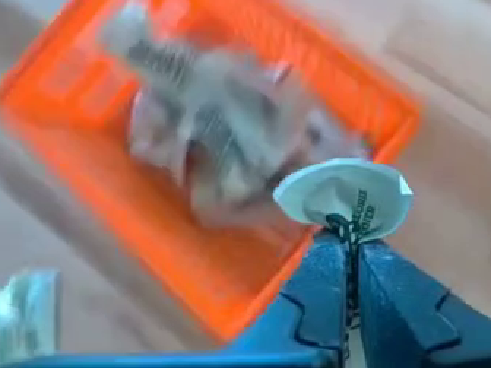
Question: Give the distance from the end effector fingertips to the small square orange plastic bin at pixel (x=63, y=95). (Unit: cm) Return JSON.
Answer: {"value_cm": 18.2}

